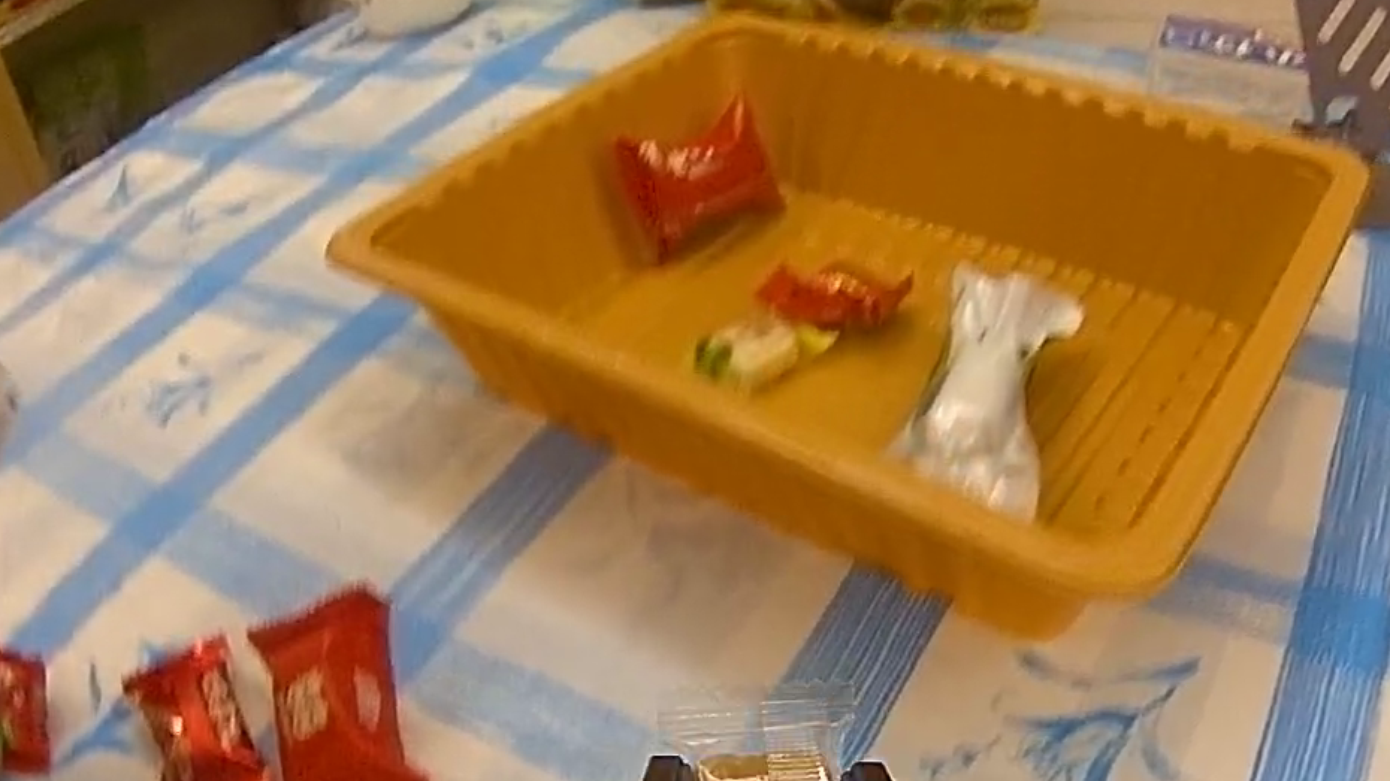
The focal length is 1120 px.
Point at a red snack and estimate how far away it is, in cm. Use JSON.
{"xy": [713, 178], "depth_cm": 40.2}
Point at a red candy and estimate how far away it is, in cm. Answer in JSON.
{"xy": [183, 698], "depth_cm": 27.3}
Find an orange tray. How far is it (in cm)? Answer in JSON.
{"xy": [1196, 232], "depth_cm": 35.3}
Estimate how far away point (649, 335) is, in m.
0.388
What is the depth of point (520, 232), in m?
0.380
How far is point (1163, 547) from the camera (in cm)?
21.2
